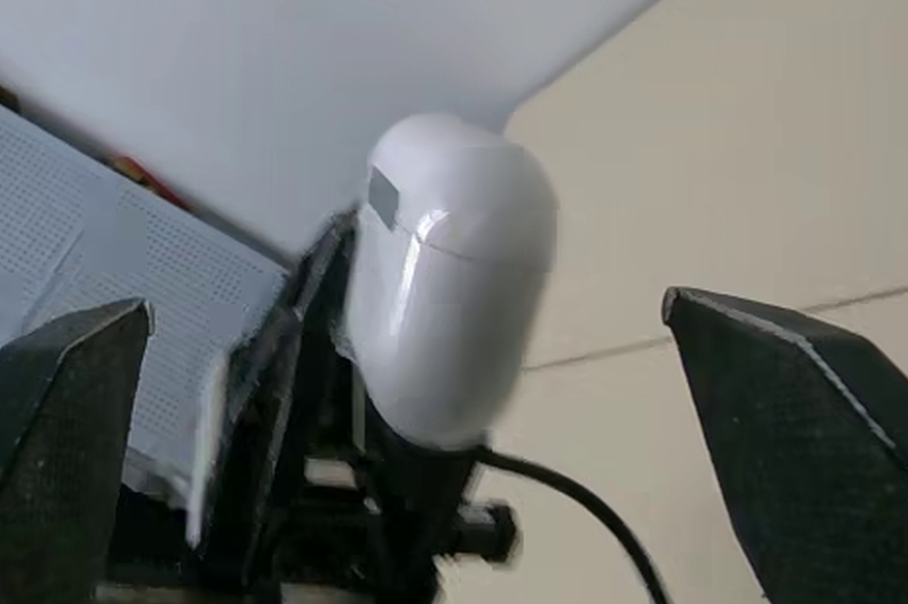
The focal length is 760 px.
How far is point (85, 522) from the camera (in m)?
0.078
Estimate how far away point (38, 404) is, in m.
0.070
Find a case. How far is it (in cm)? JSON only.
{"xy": [452, 269], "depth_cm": 9.6}
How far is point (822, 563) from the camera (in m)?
0.072
